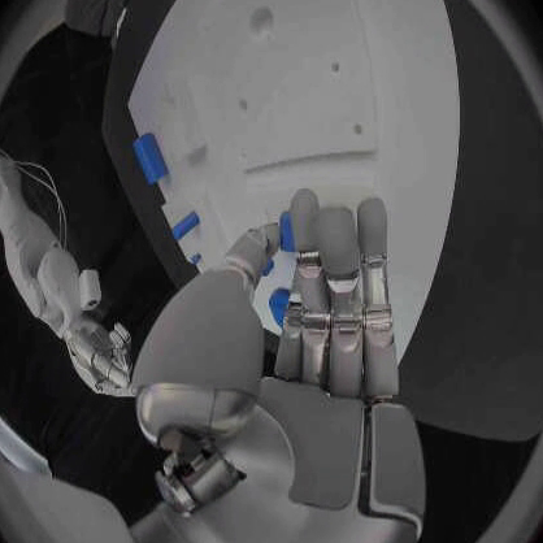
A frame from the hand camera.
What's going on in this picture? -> A grey and silver robot hand reaches over a white surface with several blue pieces on it, with another robot arm off to the left.
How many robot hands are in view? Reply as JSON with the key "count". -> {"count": 2}
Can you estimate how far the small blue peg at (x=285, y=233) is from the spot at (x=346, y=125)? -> 7.2 centimeters
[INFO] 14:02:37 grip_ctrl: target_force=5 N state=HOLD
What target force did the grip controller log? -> 5 N
